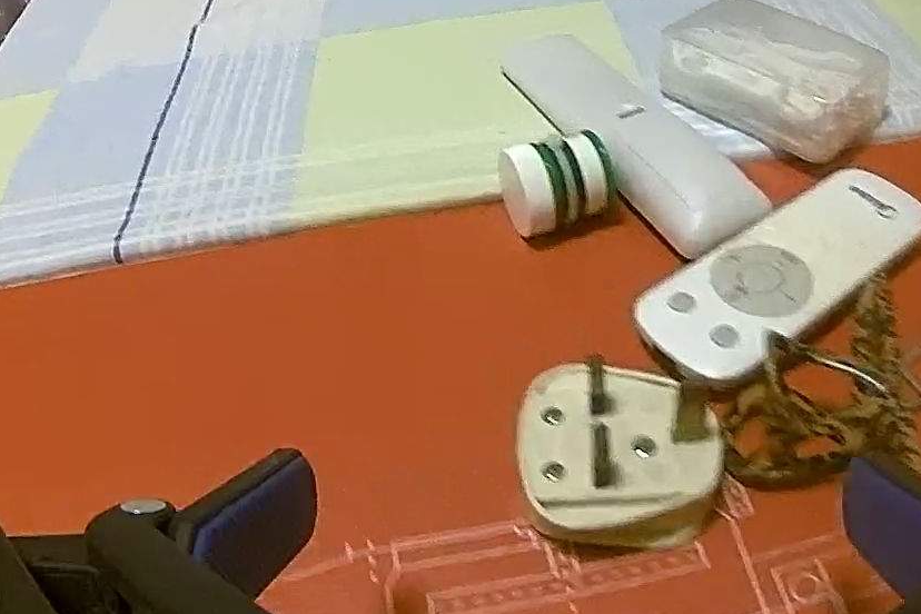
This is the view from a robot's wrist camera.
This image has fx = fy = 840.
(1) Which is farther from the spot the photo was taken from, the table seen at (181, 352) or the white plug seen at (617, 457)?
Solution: table
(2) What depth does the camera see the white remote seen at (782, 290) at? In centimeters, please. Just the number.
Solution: 24.8
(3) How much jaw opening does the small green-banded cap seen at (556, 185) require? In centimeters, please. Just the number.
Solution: 3.8
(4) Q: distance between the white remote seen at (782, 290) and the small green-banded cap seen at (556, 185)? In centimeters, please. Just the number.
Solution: 8.1
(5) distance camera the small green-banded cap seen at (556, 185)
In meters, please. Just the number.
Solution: 0.273
